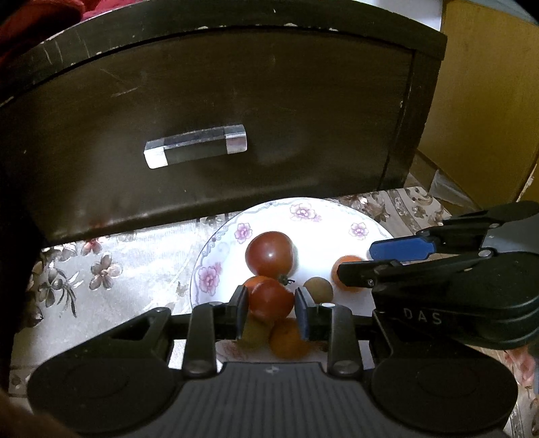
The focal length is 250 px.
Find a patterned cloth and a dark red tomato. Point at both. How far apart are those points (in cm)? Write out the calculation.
Patterned cloth: pixel (85, 288), depth ≈ 20.4 cm
Dark red tomato: pixel (270, 253), depth ≈ 19.3 cm
Difference across the image ≈ 19.8 cm
Depth difference = 20.4 - 19.3 = 1.1 cm
Total distance = √(difference across the image² + depth difference²) = √(19.8² + 1.1²) = 19.8 cm
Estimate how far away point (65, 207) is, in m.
0.206
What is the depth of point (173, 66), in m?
0.153
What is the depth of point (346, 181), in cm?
29.2
